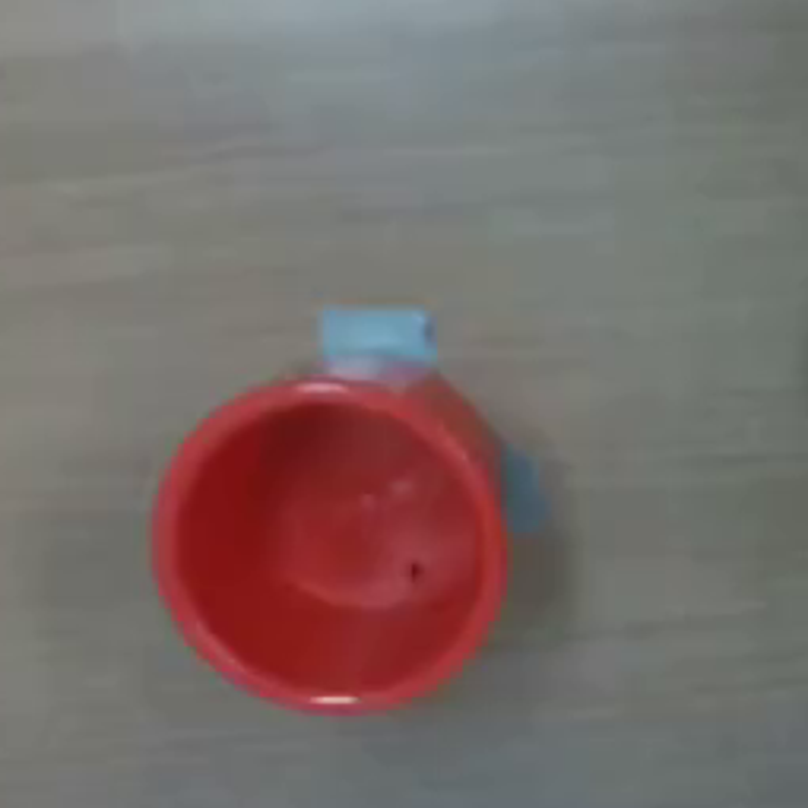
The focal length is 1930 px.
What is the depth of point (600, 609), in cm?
60.3
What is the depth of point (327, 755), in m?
0.62
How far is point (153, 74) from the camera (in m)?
0.56
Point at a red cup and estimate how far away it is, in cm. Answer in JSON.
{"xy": [331, 549], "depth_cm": 59.1}
